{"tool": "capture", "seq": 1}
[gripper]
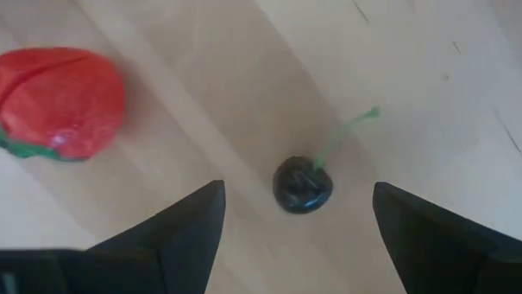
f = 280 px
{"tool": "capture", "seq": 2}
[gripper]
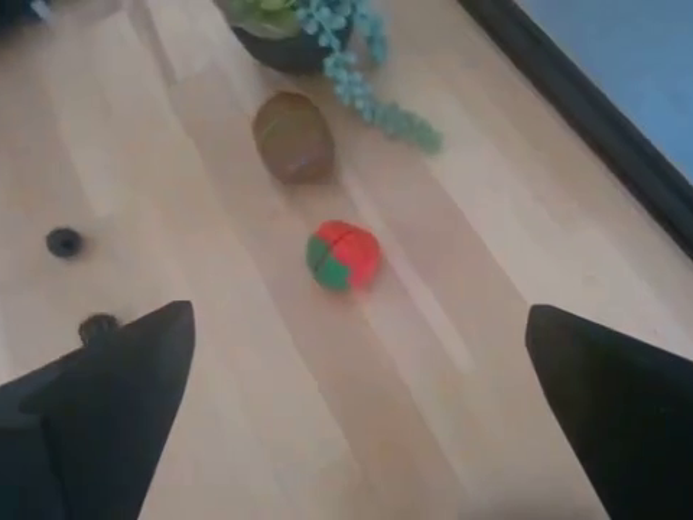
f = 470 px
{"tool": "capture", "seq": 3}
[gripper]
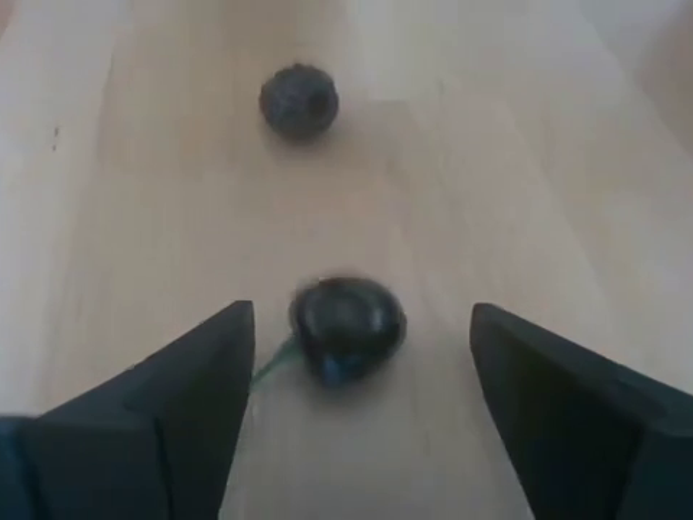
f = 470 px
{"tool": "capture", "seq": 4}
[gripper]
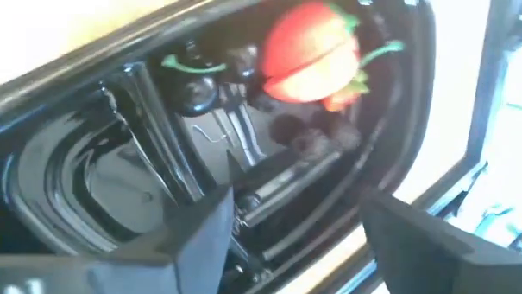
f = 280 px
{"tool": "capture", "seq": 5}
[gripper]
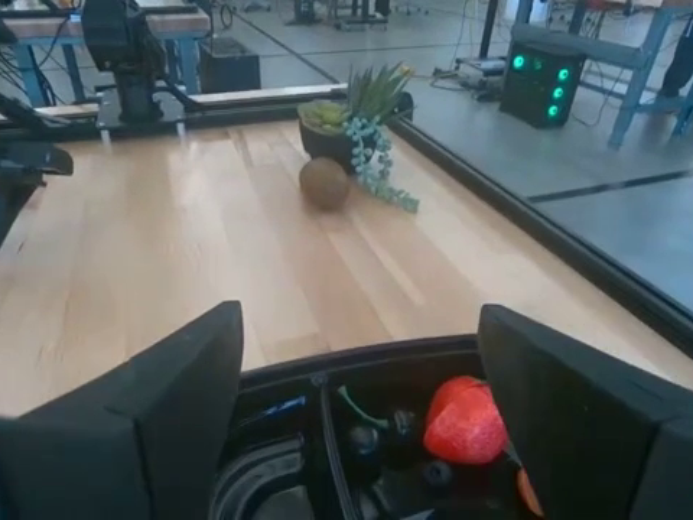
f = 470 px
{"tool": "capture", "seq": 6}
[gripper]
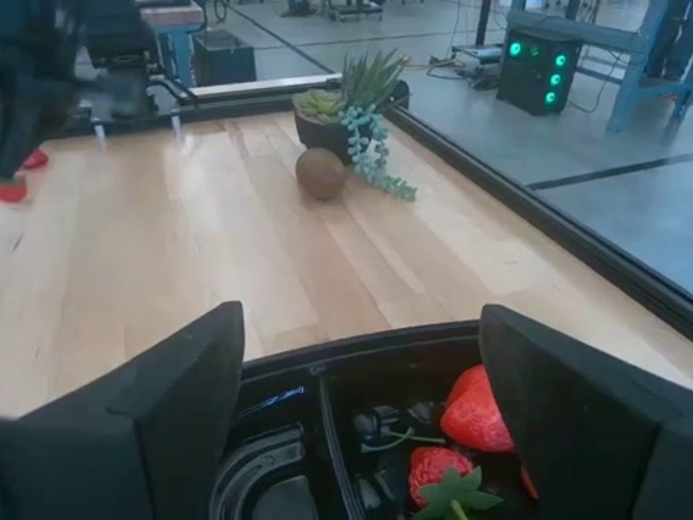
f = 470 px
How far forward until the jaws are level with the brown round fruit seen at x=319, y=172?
393 mm
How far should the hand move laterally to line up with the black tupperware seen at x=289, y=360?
left 26 mm
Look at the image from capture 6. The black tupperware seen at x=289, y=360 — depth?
253 mm
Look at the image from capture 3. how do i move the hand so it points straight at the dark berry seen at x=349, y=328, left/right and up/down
left 4 mm, up 9 mm
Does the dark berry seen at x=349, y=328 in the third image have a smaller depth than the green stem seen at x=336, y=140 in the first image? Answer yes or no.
yes
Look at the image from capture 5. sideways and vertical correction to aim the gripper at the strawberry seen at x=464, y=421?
right 66 mm, down 110 mm
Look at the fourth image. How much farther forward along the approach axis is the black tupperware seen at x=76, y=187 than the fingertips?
17 mm
